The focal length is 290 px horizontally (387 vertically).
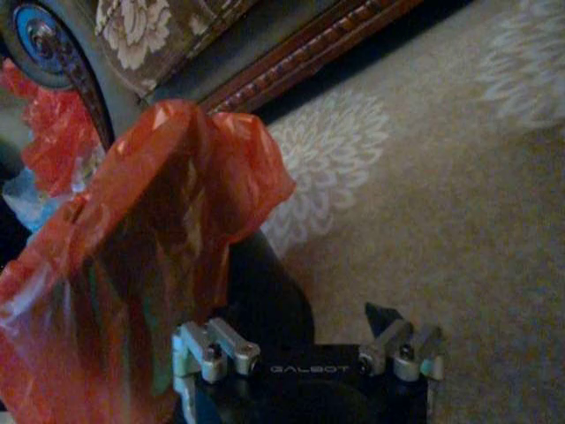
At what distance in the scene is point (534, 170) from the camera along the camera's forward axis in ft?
1.16

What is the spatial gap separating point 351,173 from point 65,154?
1.02m

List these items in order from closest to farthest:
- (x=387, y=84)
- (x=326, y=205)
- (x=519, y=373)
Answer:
(x=519, y=373) → (x=326, y=205) → (x=387, y=84)

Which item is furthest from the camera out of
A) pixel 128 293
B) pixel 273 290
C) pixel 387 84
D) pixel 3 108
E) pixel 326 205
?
pixel 3 108

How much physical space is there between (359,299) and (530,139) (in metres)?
0.28

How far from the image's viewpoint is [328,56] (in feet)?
2.29

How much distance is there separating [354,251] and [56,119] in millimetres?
1180

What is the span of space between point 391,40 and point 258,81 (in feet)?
1.21

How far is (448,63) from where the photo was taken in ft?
1.89

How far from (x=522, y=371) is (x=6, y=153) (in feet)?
8.92

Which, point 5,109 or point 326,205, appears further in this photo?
point 5,109

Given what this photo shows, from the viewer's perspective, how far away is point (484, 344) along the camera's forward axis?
0.930ft

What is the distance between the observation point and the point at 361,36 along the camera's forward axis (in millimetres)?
662

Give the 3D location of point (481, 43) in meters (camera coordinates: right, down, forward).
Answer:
(0.380, -0.252, 0.551)

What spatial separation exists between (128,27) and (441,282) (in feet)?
2.45

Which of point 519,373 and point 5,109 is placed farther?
point 5,109

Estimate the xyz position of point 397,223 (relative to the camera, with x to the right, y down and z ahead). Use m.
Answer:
(0.167, 0.006, 0.425)

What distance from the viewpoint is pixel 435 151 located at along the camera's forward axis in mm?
462

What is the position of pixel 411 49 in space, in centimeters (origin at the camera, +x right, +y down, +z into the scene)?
(30.5, -30.4, 68.7)

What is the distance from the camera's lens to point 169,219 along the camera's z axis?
0.780 ft

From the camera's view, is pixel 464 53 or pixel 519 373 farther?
pixel 464 53

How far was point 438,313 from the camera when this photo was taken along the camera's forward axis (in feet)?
1.06

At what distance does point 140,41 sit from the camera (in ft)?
2.19
